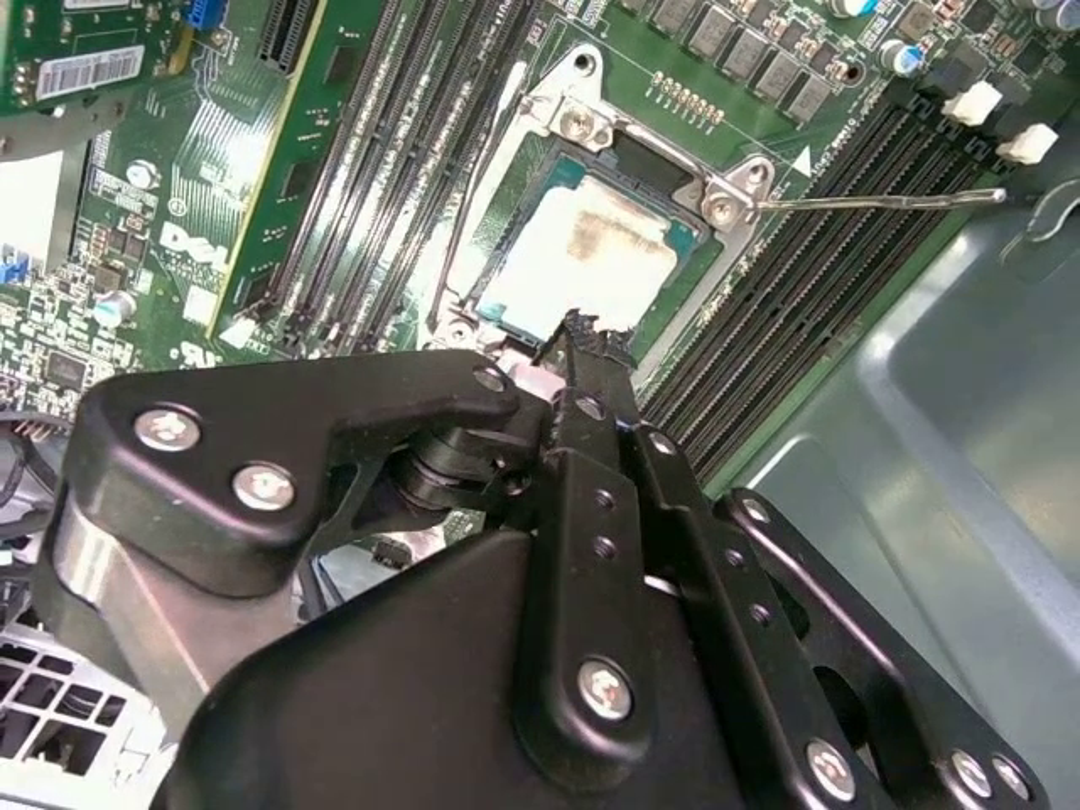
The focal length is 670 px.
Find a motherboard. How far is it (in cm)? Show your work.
Position in the image: (328, 178)
Opposite edges: (71, 241), (947, 241)
Apparent span = 947 - 71 = 876 px
Real span ~ 25.7 cm
Distance = focal length * real span / apparent span = 670 * 25.7 / 876 = 19.7 cm
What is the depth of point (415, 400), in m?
0.097
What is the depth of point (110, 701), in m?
0.235
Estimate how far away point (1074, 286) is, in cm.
16.1
